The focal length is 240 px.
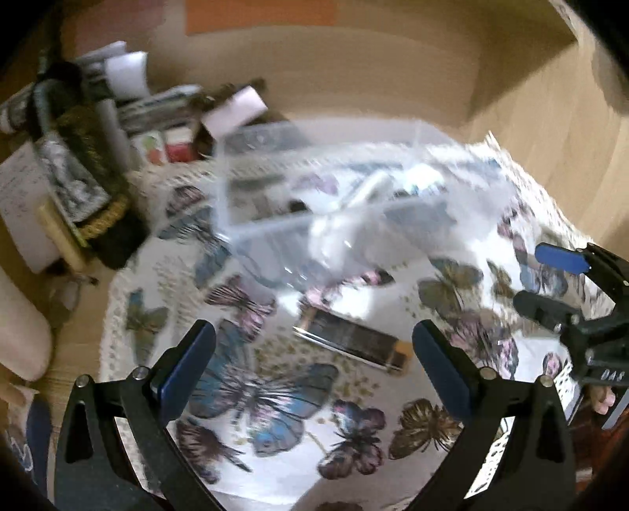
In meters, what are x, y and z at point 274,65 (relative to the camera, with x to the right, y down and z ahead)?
(-0.055, -0.260, 0.256)

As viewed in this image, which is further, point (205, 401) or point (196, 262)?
point (196, 262)

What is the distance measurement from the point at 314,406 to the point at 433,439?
0.264ft

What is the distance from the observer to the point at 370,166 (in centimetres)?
30.7

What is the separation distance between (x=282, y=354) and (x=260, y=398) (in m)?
0.033

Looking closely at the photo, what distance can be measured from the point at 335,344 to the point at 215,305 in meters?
0.090

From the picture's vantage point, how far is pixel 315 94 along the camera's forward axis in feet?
1.002

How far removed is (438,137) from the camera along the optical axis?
0.803ft

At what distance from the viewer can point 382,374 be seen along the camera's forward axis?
5.36 inches

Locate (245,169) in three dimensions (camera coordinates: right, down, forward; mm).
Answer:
(-78, -95, 252)

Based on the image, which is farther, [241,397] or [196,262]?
[196,262]

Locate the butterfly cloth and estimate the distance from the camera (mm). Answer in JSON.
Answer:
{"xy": [274, 393], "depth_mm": 127}

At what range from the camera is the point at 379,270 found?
19.2 centimetres

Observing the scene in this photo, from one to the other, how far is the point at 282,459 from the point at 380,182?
24.2 centimetres

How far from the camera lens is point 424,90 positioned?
33.0 cm

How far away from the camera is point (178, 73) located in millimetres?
216

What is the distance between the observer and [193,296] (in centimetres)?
16.8
